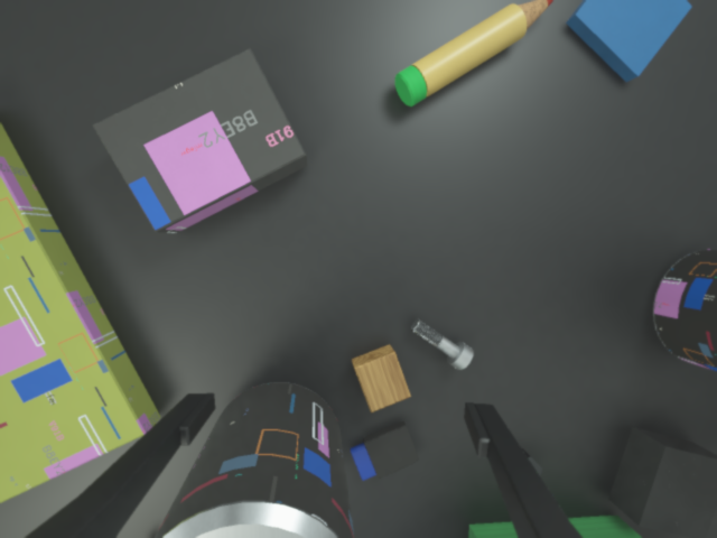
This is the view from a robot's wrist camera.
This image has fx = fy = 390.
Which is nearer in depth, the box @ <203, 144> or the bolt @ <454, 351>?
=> the box
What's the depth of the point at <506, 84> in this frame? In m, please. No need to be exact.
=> 0.23 m
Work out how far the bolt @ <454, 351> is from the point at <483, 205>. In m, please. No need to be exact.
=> 0.09 m
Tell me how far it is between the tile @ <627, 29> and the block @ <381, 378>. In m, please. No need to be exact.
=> 0.25 m
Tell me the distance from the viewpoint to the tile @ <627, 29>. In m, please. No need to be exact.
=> 0.22 m
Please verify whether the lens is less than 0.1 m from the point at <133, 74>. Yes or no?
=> no
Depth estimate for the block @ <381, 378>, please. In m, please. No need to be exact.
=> 0.21 m
